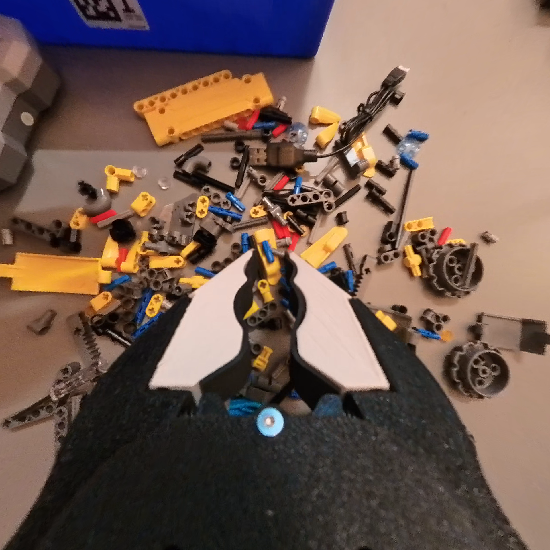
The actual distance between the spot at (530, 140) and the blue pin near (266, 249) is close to 232 mm.
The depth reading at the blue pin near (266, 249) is 154 mm.
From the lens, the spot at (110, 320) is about 147 mm away.
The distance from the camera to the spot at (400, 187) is 176 mm.
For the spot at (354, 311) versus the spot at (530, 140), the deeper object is the spot at (530, 140).
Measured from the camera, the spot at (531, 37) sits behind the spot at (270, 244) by 30 mm.
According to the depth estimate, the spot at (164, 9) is 142 mm from the camera.
